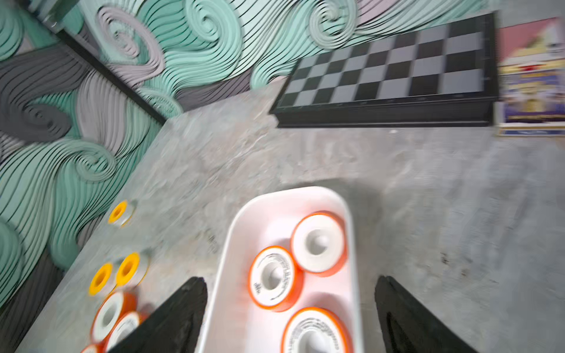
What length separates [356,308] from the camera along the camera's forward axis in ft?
0.544

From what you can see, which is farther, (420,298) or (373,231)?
(373,231)

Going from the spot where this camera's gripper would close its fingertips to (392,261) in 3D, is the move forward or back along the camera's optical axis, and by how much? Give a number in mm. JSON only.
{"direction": "forward", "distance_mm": 132}

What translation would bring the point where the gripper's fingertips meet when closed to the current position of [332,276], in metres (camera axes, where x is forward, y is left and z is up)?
(0.148, -0.055, -0.066)

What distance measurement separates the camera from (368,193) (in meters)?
0.281

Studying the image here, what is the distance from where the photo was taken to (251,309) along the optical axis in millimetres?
260

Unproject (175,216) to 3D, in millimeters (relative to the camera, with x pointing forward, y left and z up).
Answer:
(449, 254, -90)

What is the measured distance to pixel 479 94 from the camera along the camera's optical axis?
0.795 ft

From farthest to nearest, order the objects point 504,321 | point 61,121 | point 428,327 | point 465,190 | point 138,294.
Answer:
point 61,121 → point 138,294 → point 465,190 → point 504,321 → point 428,327

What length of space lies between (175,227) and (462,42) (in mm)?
598

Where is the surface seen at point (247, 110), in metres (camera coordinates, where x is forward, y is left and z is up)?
(0.559, 0.110, 0.168)

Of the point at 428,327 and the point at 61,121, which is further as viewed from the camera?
the point at 61,121

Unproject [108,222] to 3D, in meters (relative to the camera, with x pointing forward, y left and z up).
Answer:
(0.578, 0.521, -0.131)

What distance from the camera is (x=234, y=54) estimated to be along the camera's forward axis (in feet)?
1.818

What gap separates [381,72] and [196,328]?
1.278ft

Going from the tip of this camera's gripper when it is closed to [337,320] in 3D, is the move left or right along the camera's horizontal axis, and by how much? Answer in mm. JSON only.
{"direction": "right", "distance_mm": 52}

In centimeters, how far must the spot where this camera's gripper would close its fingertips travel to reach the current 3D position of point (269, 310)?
17.7

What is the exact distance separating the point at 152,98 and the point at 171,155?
11.01 inches

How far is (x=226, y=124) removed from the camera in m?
0.571

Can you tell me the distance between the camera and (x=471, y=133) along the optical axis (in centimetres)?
26.2

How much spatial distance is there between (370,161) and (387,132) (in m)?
0.056

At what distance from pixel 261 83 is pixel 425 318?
625mm

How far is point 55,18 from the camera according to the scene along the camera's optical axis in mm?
555

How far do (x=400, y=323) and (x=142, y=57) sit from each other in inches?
32.94

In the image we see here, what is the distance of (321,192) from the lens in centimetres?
24.0

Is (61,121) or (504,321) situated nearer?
(504,321)

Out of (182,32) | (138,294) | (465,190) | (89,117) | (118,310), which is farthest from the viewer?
(89,117)
